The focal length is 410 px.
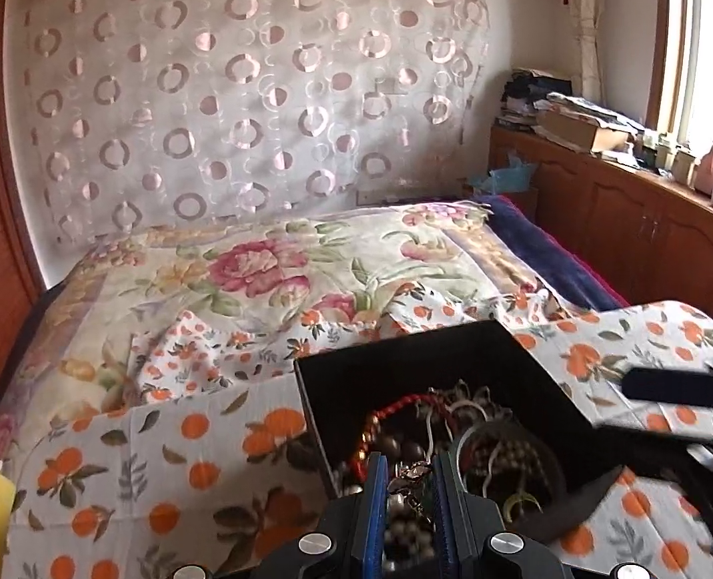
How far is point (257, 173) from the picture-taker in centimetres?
192.0

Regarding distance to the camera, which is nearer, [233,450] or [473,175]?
[233,450]

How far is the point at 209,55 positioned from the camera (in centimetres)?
157.3

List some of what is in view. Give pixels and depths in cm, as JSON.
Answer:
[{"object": "floral quilt", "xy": [278, 269], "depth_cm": 103.4}, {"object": "small metal earring", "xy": [411, 486], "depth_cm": 18.0}, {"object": "cluttered wooden counter", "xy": [678, 203], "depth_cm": 107.5}, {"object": "black open box", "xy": [338, 386], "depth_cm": 22.9}]

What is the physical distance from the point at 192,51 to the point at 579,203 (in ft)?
6.064

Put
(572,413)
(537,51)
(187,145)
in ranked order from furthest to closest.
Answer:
(537,51) > (187,145) > (572,413)

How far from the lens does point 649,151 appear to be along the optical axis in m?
1.425

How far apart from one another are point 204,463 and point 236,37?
1.909 metres

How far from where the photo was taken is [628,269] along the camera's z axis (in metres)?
1.352

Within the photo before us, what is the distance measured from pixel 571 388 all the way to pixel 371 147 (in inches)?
75.12

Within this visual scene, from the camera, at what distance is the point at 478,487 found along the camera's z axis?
18.7cm

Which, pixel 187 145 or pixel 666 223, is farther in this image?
pixel 187 145

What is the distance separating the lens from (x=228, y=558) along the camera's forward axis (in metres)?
0.171

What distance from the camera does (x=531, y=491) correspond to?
18.4 cm

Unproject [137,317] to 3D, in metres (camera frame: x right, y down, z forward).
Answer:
(-0.508, 0.043, 0.855)

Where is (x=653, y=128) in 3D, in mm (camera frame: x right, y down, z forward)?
(1333, -842, 1459)

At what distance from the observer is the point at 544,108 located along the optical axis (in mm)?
1714

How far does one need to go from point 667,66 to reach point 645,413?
197.2 cm
